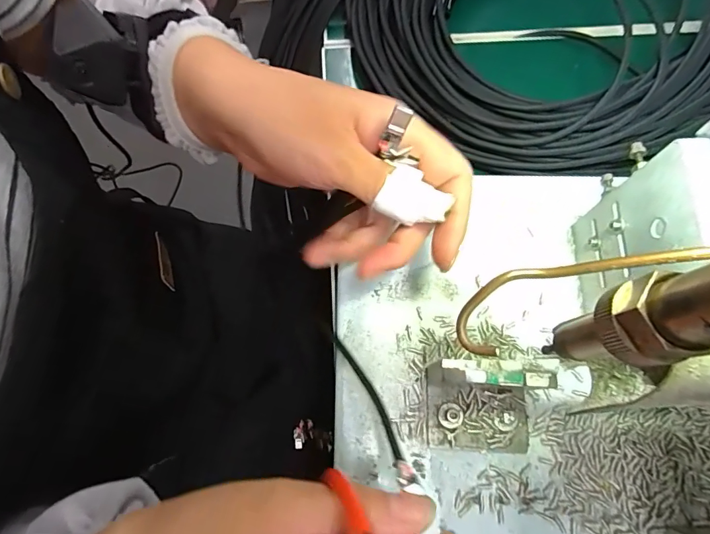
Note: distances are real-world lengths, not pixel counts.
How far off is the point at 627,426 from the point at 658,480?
2.7cm

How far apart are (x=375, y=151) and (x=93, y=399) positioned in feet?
0.79

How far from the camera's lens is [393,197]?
191 millimetres

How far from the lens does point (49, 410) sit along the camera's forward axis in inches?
9.78

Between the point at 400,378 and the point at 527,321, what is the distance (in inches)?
3.05

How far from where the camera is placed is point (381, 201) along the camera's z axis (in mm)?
191

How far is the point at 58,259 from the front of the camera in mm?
271

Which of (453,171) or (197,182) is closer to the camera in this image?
(453,171)

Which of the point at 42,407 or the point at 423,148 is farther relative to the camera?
the point at 42,407

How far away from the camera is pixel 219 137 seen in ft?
0.69

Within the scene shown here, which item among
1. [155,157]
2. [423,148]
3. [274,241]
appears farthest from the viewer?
[155,157]

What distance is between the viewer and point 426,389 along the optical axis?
22.4 cm

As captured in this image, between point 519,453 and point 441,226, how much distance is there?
12.2 cm

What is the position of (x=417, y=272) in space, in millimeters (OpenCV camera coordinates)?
(35, 3, 245)

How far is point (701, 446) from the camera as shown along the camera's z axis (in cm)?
21.9

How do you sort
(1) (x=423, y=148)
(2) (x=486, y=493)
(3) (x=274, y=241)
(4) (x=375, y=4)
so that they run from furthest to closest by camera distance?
(3) (x=274, y=241), (4) (x=375, y=4), (2) (x=486, y=493), (1) (x=423, y=148)

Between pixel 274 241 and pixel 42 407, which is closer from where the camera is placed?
pixel 42 407

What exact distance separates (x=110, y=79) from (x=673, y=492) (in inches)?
13.38

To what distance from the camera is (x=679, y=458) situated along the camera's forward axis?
0.712 ft

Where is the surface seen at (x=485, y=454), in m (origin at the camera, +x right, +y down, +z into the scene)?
(0.065, 0.094, 0.215)

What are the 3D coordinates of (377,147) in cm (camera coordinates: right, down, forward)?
(0.9, -5.1, 18.6)

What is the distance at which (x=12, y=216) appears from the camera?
0.19 metres

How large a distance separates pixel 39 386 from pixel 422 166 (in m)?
0.26
